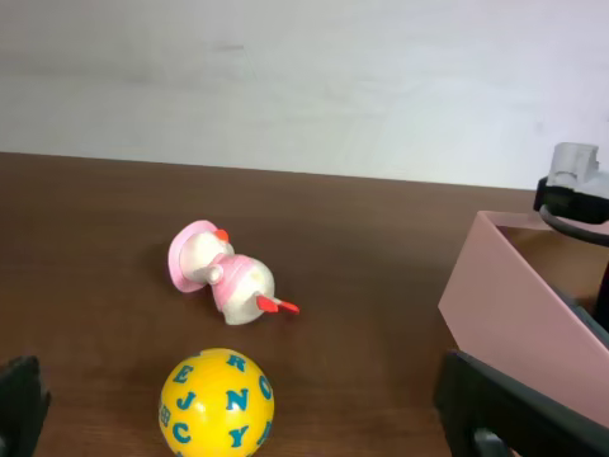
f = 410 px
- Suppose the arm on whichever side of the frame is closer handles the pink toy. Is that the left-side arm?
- yes
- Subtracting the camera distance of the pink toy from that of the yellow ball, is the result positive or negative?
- negative
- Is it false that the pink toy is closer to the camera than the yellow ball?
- yes
